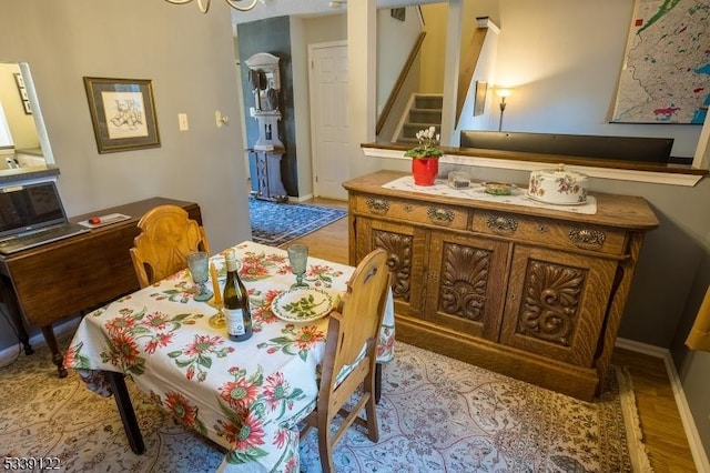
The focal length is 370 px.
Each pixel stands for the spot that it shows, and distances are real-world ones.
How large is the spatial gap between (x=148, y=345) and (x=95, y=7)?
218 centimetres

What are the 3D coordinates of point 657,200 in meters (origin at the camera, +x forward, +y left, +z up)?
(1.82, -1.47, 0.18)

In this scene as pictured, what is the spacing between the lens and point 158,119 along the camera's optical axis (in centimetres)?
261

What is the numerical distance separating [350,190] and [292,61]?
3315 millimetres

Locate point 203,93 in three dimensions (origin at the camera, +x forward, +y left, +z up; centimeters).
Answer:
(284, 115, 108)

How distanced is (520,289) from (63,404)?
7.46ft

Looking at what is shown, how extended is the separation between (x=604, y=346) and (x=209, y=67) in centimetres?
309

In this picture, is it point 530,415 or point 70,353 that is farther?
point 530,415

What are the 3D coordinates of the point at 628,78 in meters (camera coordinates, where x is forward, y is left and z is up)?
(4.39, -3.21, 1.85)

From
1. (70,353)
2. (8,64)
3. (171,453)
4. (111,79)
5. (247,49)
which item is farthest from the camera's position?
(247,49)

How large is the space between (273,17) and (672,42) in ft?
14.9

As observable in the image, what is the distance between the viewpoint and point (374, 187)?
2.08 metres

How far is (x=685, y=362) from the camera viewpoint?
6.00 ft

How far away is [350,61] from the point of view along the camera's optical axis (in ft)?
8.09

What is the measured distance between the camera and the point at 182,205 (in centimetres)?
246

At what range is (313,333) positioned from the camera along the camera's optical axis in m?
1.14

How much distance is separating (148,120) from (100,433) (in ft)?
6.25

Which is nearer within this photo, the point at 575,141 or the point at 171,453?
the point at 171,453

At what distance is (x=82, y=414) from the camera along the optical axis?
1.74 meters

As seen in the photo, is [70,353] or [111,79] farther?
[111,79]

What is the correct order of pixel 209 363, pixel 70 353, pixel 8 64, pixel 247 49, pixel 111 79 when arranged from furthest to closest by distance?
pixel 247 49 > pixel 111 79 > pixel 8 64 > pixel 70 353 > pixel 209 363

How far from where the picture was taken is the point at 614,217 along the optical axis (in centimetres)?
155

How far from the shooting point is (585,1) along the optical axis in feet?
14.7
